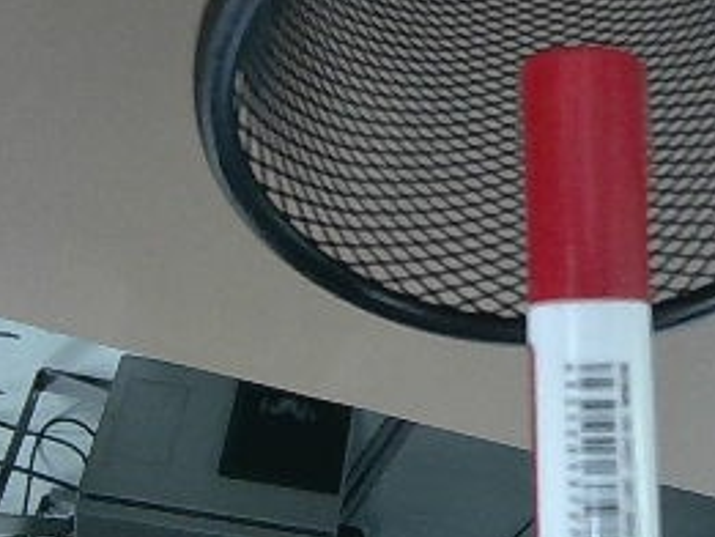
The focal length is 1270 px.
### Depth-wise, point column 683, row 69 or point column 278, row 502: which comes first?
point column 683, row 69

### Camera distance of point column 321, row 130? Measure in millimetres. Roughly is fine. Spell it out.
two hundred fifteen millimetres

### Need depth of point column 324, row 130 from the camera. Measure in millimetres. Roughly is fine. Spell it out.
two hundred fifteen millimetres

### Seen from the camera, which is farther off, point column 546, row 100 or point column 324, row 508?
point column 324, row 508

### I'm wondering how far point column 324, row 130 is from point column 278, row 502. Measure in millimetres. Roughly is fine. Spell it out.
one thousand three hundred eighty-nine millimetres

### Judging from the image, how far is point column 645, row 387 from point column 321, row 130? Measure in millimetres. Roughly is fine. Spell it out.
ninety-two millimetres

